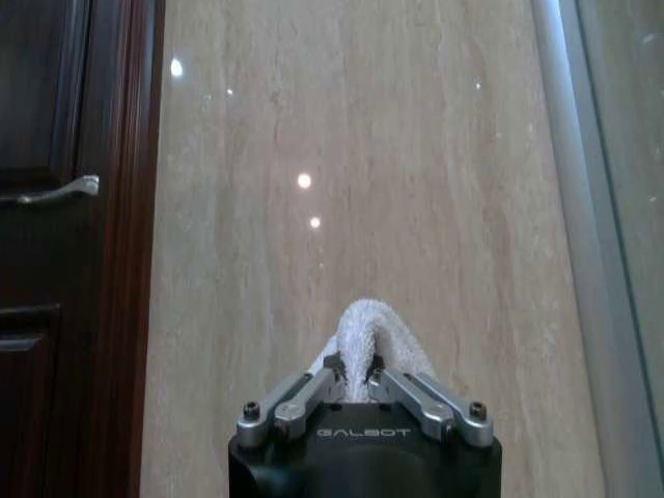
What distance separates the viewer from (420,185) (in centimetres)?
41.5

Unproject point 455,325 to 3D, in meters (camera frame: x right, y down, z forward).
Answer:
(0.136, 0.060, 0.383)

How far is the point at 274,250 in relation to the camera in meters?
0.402

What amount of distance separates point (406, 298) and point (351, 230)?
87mm

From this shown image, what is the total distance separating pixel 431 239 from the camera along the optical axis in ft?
1.320

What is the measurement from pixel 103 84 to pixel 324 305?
401mm

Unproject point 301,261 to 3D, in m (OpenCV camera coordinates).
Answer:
(-0.040, 0.006, 0.399)

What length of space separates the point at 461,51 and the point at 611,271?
0.265m

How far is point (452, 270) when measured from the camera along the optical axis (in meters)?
0.395

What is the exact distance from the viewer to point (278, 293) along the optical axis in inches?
15.49

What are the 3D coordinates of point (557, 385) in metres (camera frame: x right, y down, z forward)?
(0.243, 0.107, 0.370)

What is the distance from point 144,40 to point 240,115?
0.143 metres

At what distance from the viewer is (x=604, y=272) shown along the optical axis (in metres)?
0.365

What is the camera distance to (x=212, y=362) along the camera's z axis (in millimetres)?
380

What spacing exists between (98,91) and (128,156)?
0.498ft

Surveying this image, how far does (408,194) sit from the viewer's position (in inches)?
16.26

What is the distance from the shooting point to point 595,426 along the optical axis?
1.183 ft

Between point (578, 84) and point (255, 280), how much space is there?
16.79 inches
